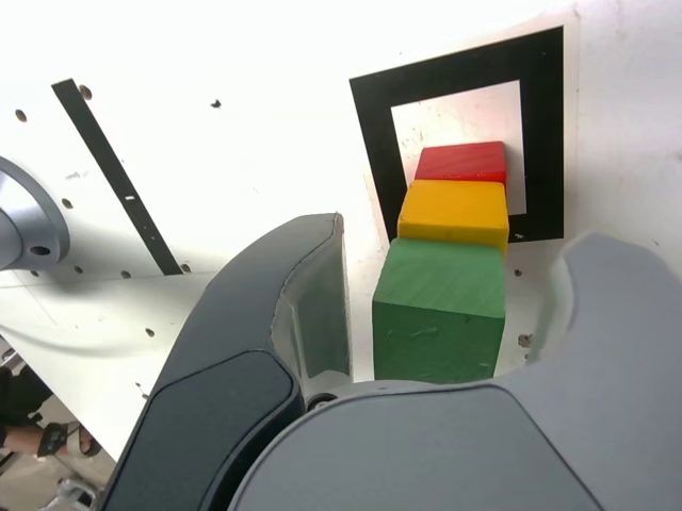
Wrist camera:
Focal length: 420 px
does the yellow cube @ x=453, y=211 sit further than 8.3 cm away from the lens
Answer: Yes.
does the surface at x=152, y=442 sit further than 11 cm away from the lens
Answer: No.
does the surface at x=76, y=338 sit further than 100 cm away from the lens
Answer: No.
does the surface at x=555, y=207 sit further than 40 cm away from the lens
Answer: No.
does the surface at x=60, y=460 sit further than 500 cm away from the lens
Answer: No.
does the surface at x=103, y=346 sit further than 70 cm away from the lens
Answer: No.
